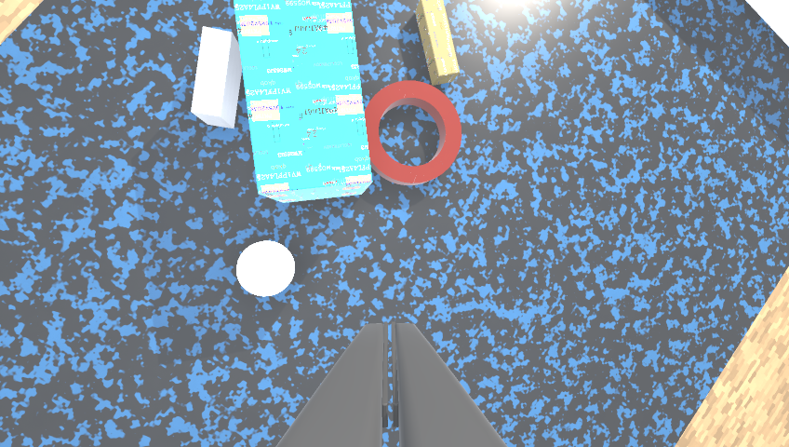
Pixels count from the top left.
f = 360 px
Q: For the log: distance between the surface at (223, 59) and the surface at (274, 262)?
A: 20.1cm
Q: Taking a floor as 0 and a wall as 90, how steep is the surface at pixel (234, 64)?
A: 90°
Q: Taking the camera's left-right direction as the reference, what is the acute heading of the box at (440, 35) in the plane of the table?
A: 76°
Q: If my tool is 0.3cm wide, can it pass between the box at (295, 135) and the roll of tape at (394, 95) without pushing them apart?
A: Yes
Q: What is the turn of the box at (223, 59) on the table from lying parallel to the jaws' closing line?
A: 82°
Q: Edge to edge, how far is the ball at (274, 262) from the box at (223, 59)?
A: 12.6cm
